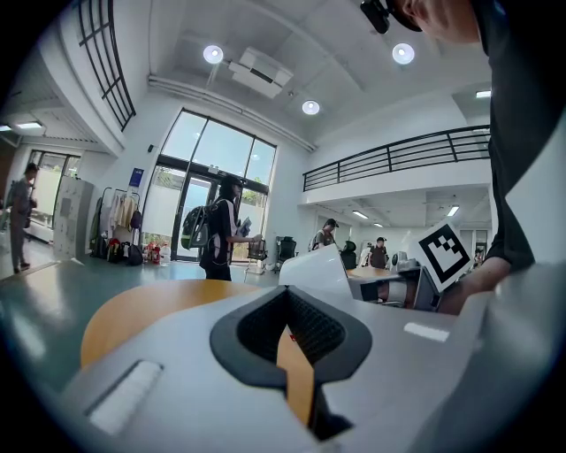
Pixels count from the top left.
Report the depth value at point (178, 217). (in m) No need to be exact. Around 2.9 m.
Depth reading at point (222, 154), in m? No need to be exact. Around 3.5 m.
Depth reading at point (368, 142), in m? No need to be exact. Around 3.0 m.
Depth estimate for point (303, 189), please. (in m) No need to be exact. Around 4.9 m.
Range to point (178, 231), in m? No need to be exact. Around 2.9 m.
